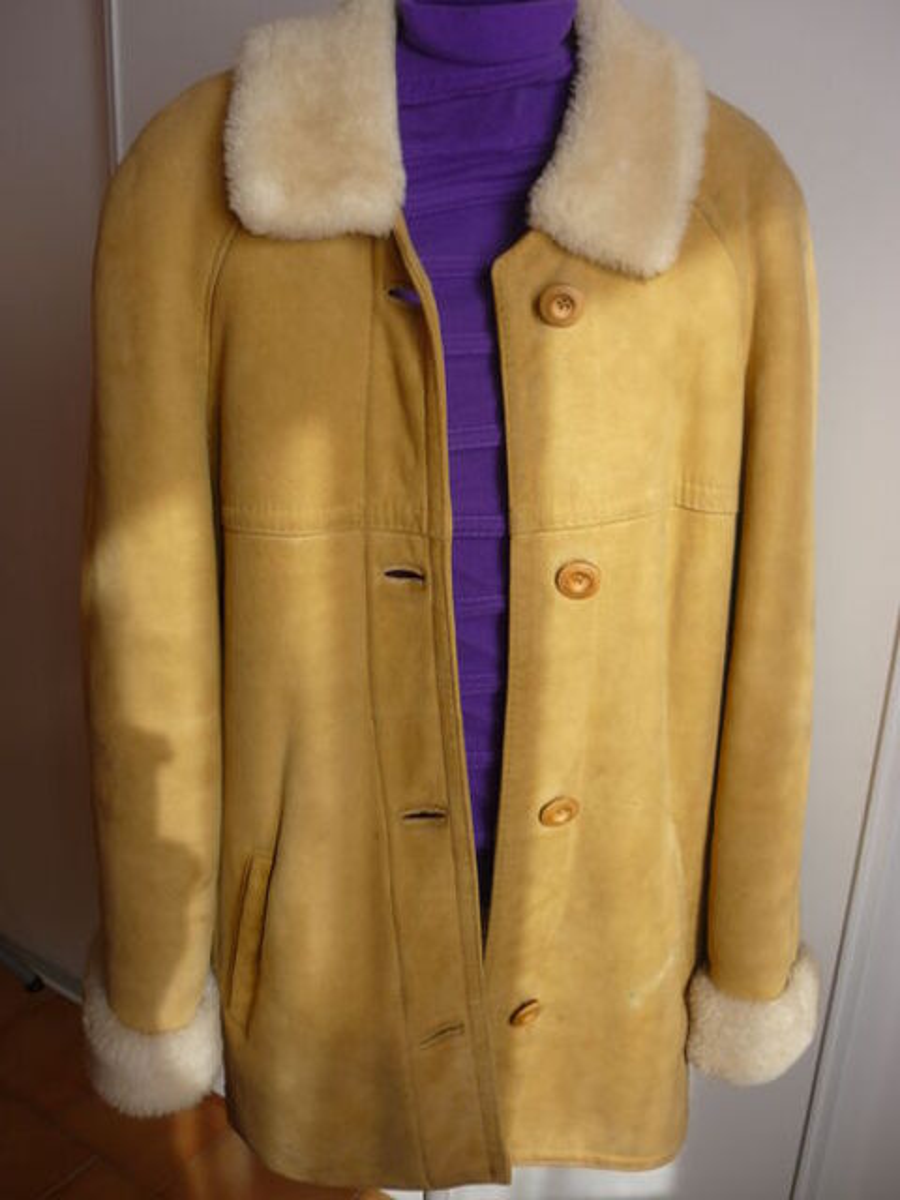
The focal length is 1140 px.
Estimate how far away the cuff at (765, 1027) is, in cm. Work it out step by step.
Edges: (690, 1065), (810, 956)
True span ≈ 14.7 cm
Span in pixels = √((810 - 690)² + (1065 - 956)²) = 162 px
Depth = focal length × true span / span in pixels = 1140 × 14.7 / 162 = 103.4 cm
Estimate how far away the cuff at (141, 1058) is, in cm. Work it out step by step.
Edges: (93, 959), (219, 1091)
True span ≈ 16.1 cm
Span in pixels = √((219 - 93)² + (1091 - 959)²) = 182 px
Depth = focal length × true span / span in pixels = 1140 × 16.1 / 182 = 100.8 cm
